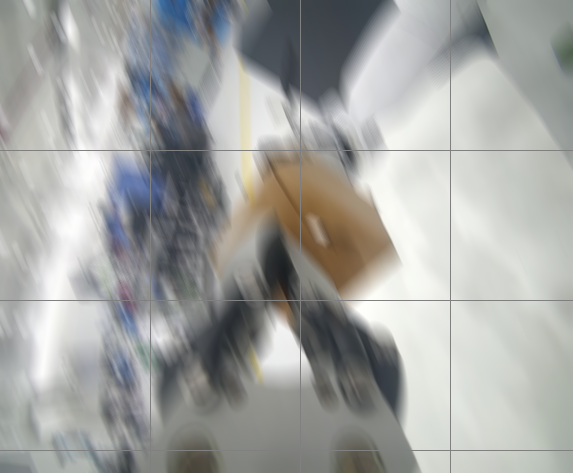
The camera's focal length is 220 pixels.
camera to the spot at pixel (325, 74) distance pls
It's 3.0 ft away.

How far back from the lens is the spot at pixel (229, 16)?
Roughly 16.3 ft from the viewpoint.

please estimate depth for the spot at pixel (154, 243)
Around 9.6 ft.

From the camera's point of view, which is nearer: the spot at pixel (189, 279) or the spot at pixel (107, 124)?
The spot at pixel (189, 279) is closest.

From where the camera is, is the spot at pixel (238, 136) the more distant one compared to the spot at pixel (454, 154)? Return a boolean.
True

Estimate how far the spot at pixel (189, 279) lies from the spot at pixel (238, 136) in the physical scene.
My estimate is 7.2 ft.

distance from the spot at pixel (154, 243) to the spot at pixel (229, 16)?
Looks like 19.7 ft.

